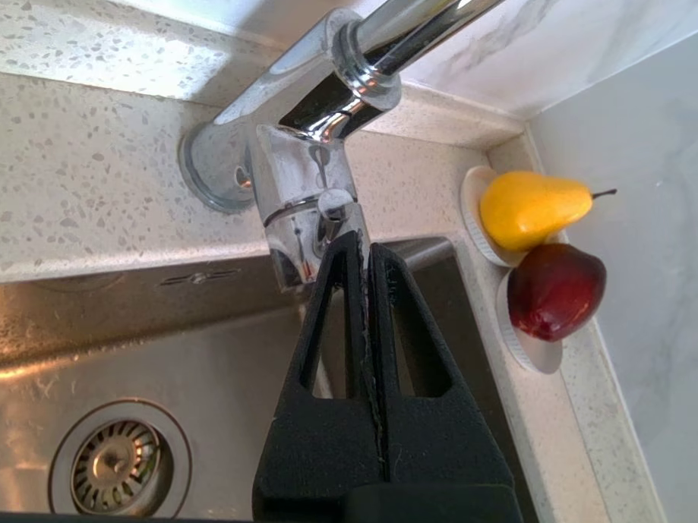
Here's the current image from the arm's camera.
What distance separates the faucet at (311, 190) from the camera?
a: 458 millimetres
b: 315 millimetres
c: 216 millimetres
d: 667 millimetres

c: 216 millimetres

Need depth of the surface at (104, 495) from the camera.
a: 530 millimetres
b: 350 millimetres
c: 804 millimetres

b: 350 millimetres

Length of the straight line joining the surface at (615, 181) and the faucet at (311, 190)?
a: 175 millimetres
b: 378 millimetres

b: 378 millimetres

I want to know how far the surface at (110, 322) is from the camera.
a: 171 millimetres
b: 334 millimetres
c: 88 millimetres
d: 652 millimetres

b: 334 millimetres

